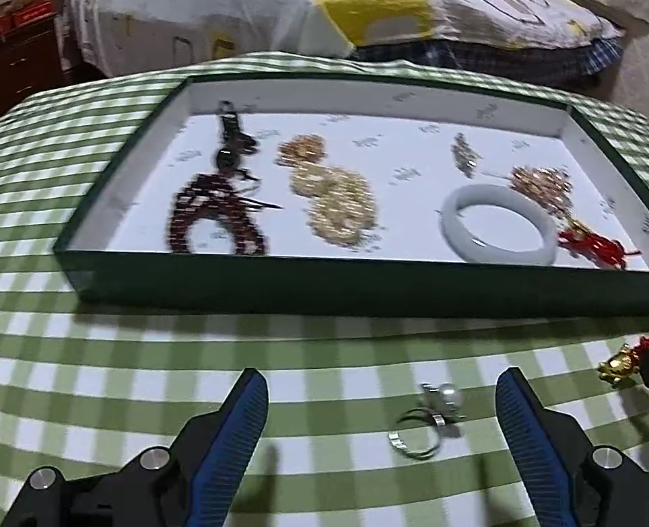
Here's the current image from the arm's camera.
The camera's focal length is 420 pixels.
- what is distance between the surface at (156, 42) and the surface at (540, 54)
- 94.5 centimetres.
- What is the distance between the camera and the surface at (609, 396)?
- 14.5 centimetres.
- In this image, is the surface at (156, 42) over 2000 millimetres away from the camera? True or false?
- False.
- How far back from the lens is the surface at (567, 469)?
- 6.7 centimetres.
